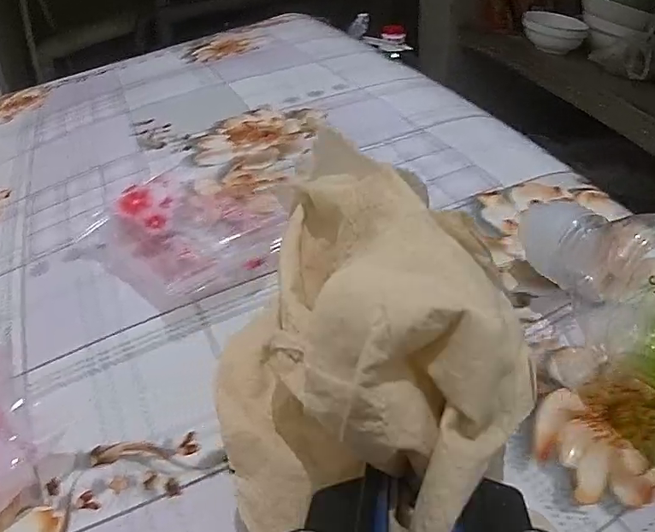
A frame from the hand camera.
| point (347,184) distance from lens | 129 millimetres. |
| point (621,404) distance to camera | 196 millimetres. |
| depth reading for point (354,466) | 94 millimetres. |
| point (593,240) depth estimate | 190 millimetres. |
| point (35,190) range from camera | 373 millimetres. |
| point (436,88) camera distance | 456 millimetres. |
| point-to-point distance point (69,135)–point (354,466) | 459 millimetres. |
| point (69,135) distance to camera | 443 millimetres. |
